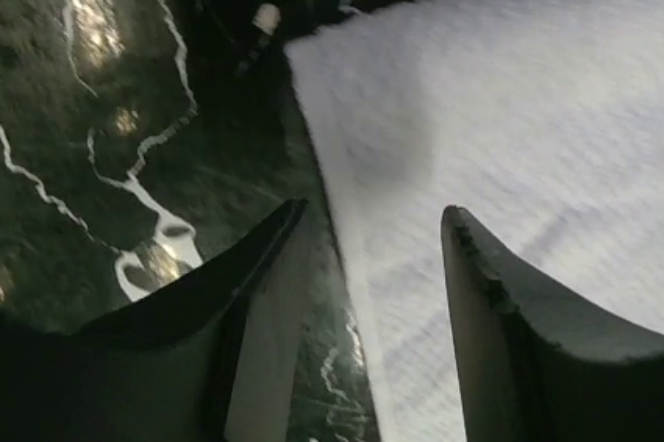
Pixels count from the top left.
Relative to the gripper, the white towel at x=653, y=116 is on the right.
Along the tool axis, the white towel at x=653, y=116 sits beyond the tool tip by 4.2 cm.
